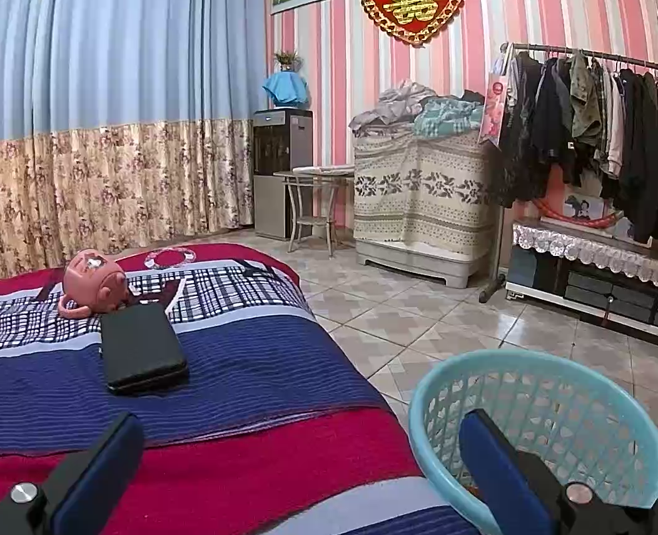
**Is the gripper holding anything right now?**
No, its jaws are open and empty.

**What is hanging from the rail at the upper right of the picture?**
Clothes, mostly dark ones

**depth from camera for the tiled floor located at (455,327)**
1.58 metres

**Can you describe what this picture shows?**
It shows a room with a colourful striped bed cover, a light blue plastic basket, long curtains, pink striped wallpaper and a rack of clothes, seen from behind a gripper's open jaws.

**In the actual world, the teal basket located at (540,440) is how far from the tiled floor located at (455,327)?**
1.24 metres

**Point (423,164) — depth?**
1.96 metres

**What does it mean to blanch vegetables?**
Boil them briefly, then cool them in ice water

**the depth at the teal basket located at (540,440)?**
0.37 metres

